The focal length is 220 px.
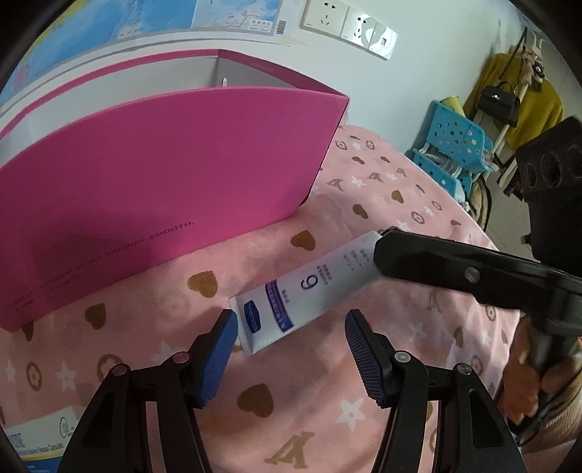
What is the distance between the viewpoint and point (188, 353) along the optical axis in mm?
75

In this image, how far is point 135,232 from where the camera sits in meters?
0.099

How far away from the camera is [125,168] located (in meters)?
0.070

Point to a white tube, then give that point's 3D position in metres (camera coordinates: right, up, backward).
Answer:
(301, 291), at (0.005, -0.019, -0.121)

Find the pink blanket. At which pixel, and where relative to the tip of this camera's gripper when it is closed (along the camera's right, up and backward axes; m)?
[379, 315], offset (0.061, -0.007, -0.015)

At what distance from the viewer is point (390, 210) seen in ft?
0.742

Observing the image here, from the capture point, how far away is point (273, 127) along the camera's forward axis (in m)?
0.100

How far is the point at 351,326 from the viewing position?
106mm

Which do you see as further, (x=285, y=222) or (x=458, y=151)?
(x=458, y=151)

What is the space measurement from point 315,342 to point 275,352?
24mm

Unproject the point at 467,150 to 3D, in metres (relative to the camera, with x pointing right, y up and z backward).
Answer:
(0.577, 0.345, -0.507)

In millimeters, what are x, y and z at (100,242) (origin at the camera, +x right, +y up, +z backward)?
(-101, 7, -86)

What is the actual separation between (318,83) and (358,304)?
0.512 feet

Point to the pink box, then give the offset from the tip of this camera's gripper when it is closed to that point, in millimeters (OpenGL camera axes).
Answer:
(164,174), offset (-58, 72, 45)

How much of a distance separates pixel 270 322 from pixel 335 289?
40mm

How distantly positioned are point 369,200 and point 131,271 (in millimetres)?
227

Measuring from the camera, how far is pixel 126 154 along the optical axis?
2.58 inches

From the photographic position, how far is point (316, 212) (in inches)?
7.51

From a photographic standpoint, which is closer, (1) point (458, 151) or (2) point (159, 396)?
(2) point (159, 396)
